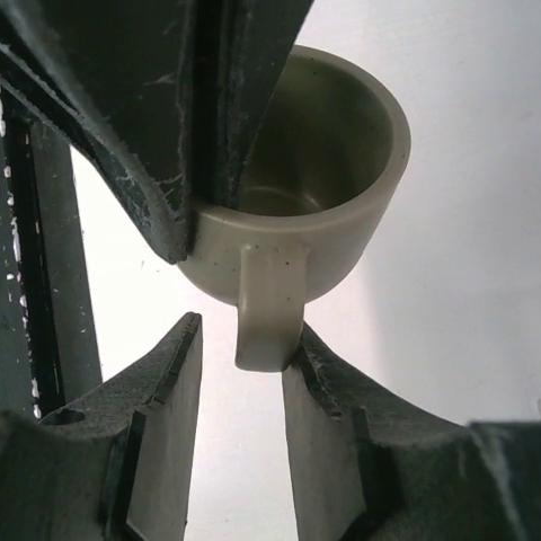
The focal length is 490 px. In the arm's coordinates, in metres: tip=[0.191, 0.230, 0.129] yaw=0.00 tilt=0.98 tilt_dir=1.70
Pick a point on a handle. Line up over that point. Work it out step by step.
Handle: at (272, 287)
Going straight down, the gripper lands at: (281, 317)
Gap right in the picture ≈ 0.015 m
Gap up in the picture ≈ 0.010 m
Picture right, in the arm's axes = (cos(yaw), sin(yaw)) = (cos(0.00), sin(0.00)) = (1.000, 0.000)
Picture up, in the arm's axes = (-sin(yaw), cos(yaw)) = (0.000, 1.000)
Move = gap right × picture right + gap up × picture up = 0.015 × (1.000, 0.000) + 0.010 × (0.000, 1.000) = (0.015, 0.010) m
New position = tip + move = (0.191, 0.230) + (0.015, 0.010) = (0.206, 0.240) m
Length of the move = √(0.015² + 0.010²) = 0.018 m
Lined up before moving (within 0.02 m)? 0.018 < 0.02, so yes
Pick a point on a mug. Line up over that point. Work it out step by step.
Mug: at (278, 247)
Going straight down, the gripper lands at: (281, 317)
Gap right in the picture ≈ 0.017 m
Gap up in the picture ≈ 0.018 m
Picture right, in the arm's axes = (cos(yaw), sin(yaw)) = (cos(0.00), sin(0.00)) = (1.000, 0.000)
Picture up, in the arm's axes = (-sin(yaw), cos(yaw)) = (0.000, 1.000)
Move = gap right × picture right + gap up × picture up = 0.017 × (1.000, 0.000) + 0.018 × (0.000, 1.000) = (0.017, 0.018) m
New position = tip + move = (0.191, 0.230) + (0.017, 0.018) = (0.208, 0.248) m
Length of the move = √(0.017² + 0.018²) = 0.025 m
Lined up before moving (within 0.02 m)? 0.025 ≥ 0.02, so no
